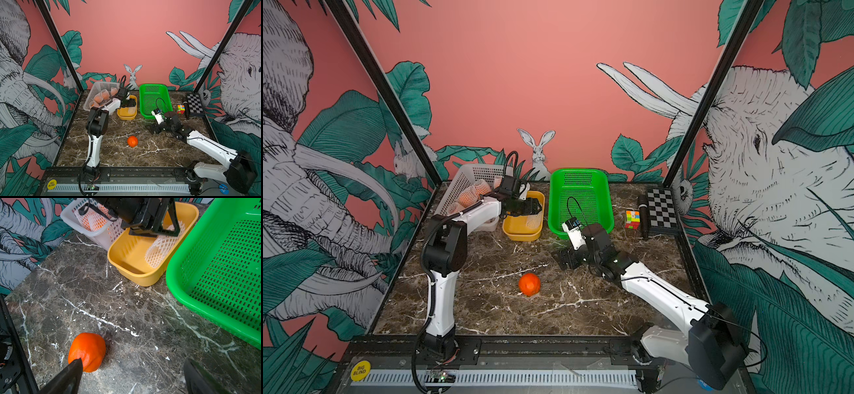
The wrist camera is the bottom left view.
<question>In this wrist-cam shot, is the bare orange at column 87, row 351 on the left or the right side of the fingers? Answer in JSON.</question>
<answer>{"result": "left"}</answer>
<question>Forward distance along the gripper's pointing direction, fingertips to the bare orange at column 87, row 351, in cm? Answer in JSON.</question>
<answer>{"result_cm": 8.8}</answer>
